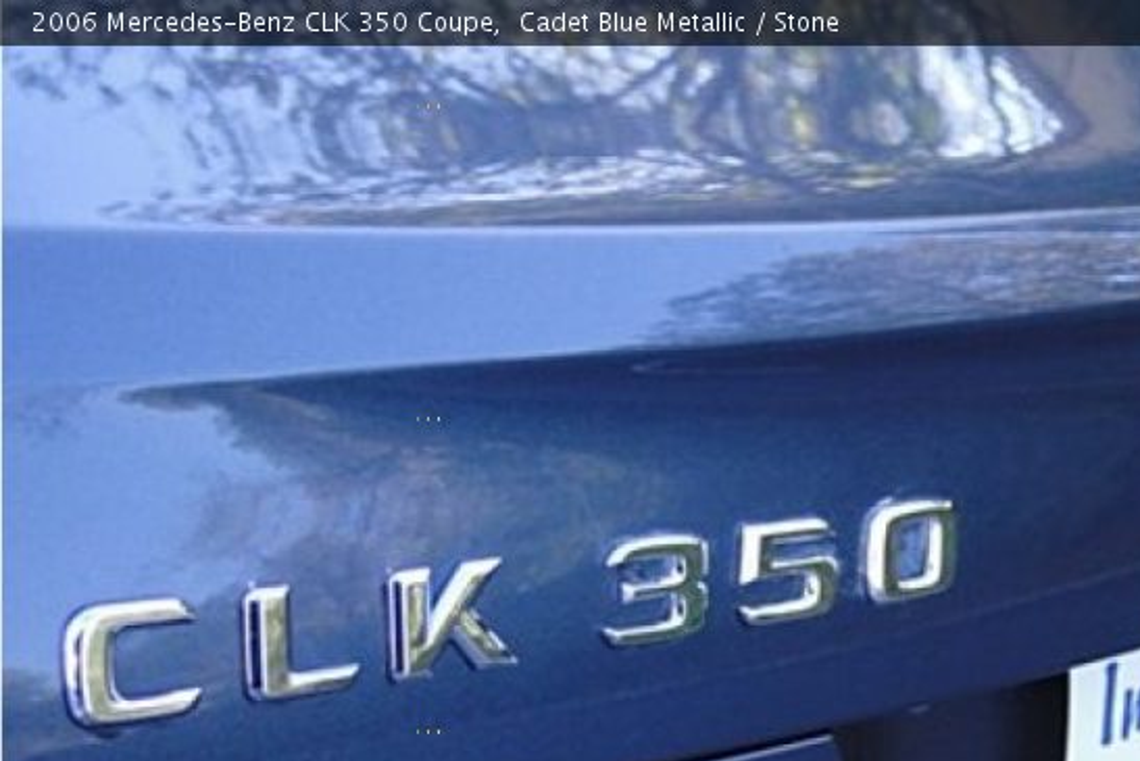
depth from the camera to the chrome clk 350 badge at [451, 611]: 34.5 in
